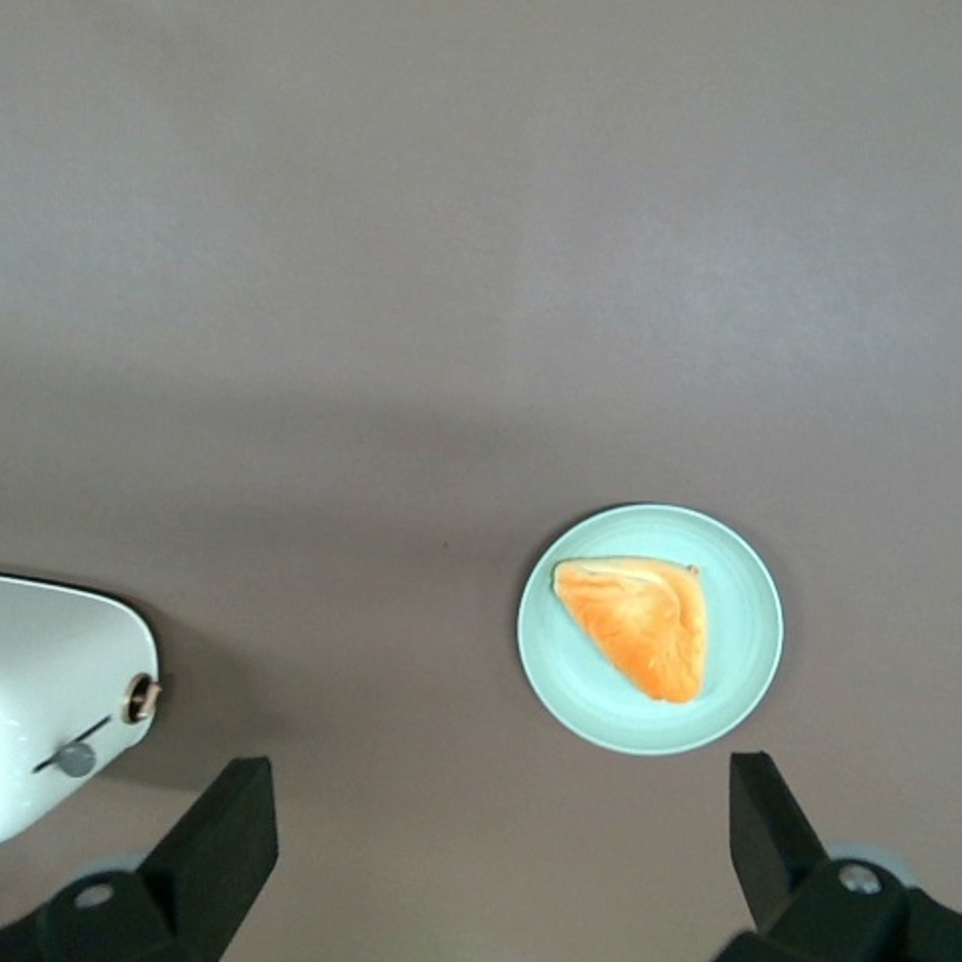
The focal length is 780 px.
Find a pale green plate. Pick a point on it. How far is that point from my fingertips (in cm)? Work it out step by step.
Where the fingertips would meet: at (509, 748), depth: about 15.5 cm
Pale green plate: at (578, 682), depth: about 61.2 cm
Forward = object depth - fingertip depth = 61.2 - 15.5 = 45.7 cm
Right of the fingertips: about 2.6 cm
Down from the fingertips: about 10.5 cm
Total distance = sqrt(forward^2 + right^2 + down^2) = sqrt(45.7^2 + 2.6^2 + 10.5^2) = 47.0 cm
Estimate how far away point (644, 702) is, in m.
0.612
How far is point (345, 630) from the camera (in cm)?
62.3
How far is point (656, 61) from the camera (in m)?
0.545
